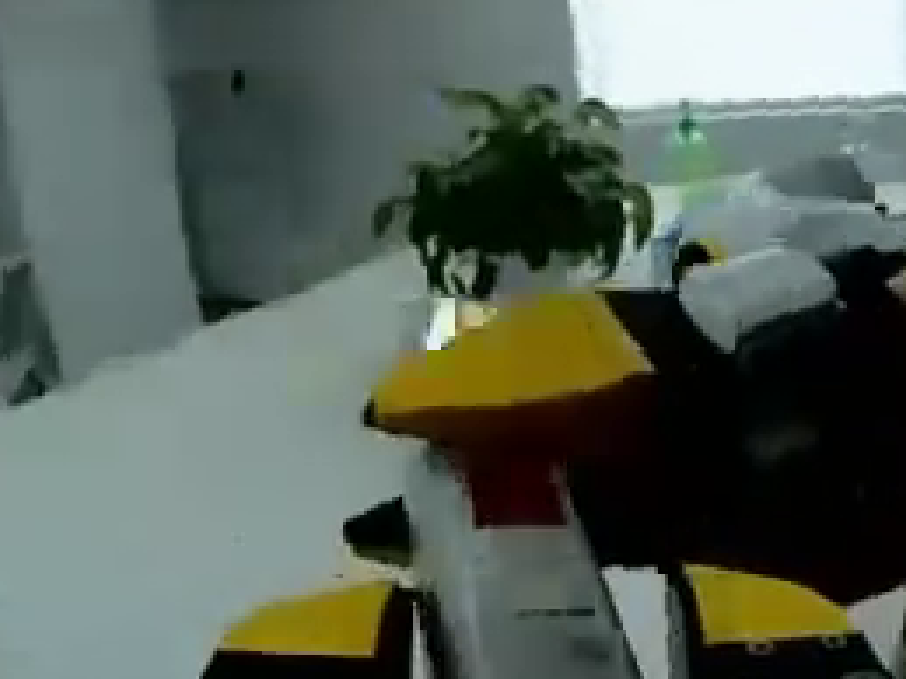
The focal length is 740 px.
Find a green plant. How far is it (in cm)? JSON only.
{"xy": [536, 187], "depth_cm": 101.2}
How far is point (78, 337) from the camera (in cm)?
263.9
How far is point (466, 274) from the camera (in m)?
1.06
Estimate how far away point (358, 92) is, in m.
3.11
